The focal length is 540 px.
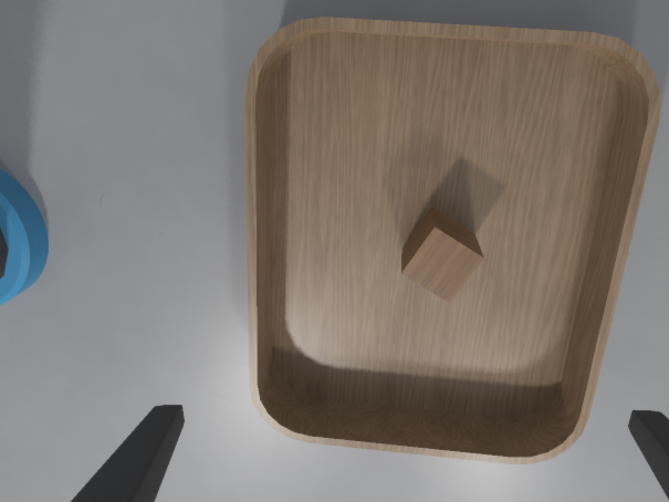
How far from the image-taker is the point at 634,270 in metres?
0.291

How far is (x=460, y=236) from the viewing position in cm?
27.0

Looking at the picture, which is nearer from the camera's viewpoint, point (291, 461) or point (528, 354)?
point (528, 354)

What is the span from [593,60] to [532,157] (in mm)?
54

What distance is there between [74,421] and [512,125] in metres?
0.339

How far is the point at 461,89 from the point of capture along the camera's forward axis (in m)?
0.267

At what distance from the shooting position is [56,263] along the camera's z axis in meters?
0.335

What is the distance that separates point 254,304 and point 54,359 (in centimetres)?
16.5

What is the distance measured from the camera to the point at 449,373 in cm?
32.4

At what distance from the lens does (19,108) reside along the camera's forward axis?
0.303 m

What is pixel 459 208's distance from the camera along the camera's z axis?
0.288 m

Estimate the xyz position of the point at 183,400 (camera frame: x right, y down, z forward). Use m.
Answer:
(-0.098, 0.098, 0.359)

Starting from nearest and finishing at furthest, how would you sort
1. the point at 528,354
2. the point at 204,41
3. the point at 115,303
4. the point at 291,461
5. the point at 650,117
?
the point at 650,117, the point at 204,41, the point at 528,354, the point at 115,303, the point at 291,461

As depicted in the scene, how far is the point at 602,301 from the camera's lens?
0.264m

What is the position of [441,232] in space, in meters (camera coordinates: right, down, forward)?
(0.052, -0.009, 0.258)

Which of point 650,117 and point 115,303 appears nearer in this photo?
point 650,117

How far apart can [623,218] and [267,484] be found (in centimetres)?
28.3
